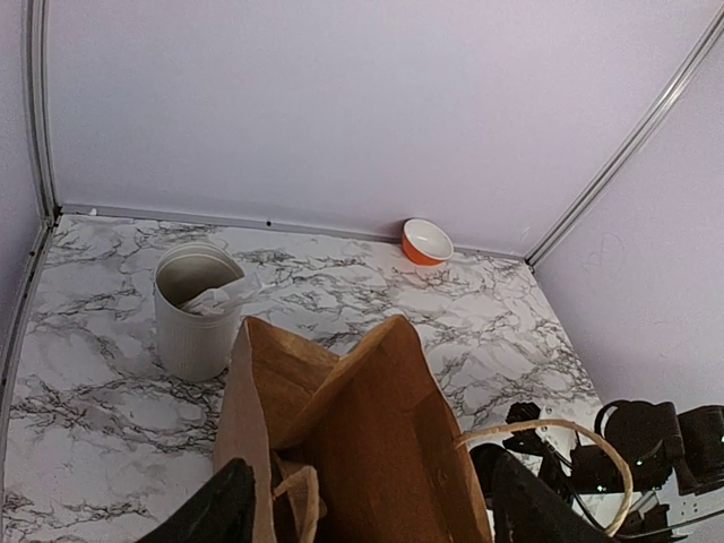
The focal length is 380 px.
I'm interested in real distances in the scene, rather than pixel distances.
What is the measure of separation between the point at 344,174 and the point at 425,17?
1.048ft

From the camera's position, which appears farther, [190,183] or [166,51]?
[190,183]

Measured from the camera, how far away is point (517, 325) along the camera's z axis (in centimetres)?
81.7

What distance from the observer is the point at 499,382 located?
2.225 ft

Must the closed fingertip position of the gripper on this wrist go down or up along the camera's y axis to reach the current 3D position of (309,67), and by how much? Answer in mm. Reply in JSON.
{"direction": "up", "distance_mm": 371}

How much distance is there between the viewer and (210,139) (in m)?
0.560

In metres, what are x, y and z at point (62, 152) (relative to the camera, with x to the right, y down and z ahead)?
(-0.510, -0.211, 0.472)

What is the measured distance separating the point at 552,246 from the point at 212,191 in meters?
0.892

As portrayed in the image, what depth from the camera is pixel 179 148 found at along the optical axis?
1.813 feet

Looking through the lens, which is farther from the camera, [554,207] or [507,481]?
[554,207]

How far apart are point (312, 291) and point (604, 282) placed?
0.735 meters

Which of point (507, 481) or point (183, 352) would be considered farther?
point (183, 352)

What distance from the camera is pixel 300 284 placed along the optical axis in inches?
25.38

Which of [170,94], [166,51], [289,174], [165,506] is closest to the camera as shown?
[165,506]

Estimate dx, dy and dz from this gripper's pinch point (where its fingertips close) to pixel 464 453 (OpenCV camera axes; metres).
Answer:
(0.054, 0.048, 0.108)

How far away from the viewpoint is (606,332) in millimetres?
842

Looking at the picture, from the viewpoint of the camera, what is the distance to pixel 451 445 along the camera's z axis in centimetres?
20.7

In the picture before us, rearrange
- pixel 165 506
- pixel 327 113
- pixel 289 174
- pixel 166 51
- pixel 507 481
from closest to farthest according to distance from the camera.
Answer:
1. pixel 507 481
2. pixel 165 506
3. pixel 166 51
4. pixel 327 113
5. pixel 289 174

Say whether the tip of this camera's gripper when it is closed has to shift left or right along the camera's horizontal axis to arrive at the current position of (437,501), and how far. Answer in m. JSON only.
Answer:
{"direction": "right", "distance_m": 0.042}

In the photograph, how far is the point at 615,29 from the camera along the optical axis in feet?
1.736

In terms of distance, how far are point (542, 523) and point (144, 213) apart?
28.19 inches

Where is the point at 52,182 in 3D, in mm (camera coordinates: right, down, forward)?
(-556, -169, 499)

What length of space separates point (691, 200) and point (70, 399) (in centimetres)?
119.2

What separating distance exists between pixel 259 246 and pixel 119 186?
28.5 centimetres

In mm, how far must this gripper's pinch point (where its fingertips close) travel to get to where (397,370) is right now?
160

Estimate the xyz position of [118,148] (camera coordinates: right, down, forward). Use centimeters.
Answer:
(-41.2, -21.4, 51.1)

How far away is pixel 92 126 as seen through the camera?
1.522ft
